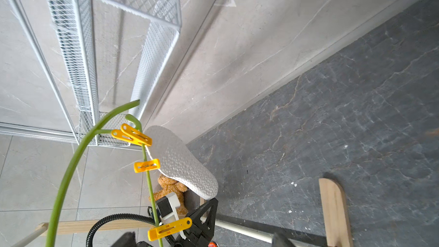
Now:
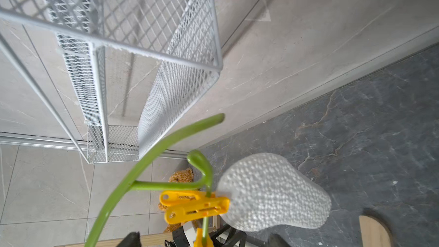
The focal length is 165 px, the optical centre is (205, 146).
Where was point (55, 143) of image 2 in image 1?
[48, 134]
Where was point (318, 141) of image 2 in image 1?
[288, 120]
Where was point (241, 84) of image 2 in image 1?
[220, 69]
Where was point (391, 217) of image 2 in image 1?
[344, 176]
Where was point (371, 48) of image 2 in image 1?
[325, 34]
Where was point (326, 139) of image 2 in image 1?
[294, 117]
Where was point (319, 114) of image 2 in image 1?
[289, 96]
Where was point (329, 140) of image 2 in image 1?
[297, 118]
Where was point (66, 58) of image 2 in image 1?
[59, 35]
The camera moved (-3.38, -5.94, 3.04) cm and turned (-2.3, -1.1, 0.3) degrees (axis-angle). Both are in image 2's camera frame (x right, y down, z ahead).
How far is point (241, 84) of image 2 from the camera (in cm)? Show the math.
Same point in image 1: (220, 69)
Lens distortion: small, but non-square pixels can throw off triangulation
Depth by eye ≈ 33.4 cm
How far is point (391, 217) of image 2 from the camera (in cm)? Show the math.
Same point in image 1: (344, 176)
Lens distortion: small, but non-square pixels can throw off triangulation
Depth by eye ≈ 23.3 cm
